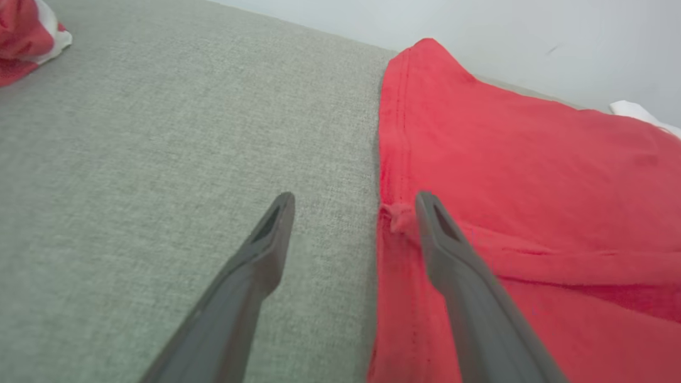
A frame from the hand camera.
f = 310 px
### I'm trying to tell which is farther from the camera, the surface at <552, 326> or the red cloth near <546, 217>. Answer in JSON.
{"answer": "red cloth near <546, 217>"}

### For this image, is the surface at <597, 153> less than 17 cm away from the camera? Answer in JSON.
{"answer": false}

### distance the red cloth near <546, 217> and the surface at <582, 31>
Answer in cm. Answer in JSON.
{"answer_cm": 36.9}

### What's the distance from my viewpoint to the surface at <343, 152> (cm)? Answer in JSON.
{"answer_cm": 16.6}

